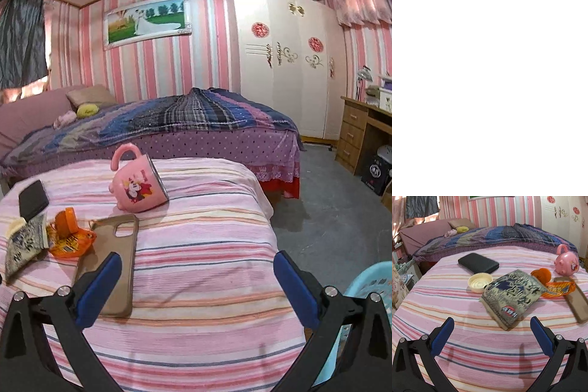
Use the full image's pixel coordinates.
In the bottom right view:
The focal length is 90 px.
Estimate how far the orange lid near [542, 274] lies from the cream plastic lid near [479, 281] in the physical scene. 16 cm
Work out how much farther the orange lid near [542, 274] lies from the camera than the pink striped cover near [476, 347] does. 7 cm
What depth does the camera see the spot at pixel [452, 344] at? 13 cm
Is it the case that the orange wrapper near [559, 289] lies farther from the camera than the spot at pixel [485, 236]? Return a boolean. false
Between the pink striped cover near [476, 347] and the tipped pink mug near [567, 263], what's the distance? 30 cm
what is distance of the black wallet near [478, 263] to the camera 29 cm
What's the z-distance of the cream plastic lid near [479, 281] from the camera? 23 cm
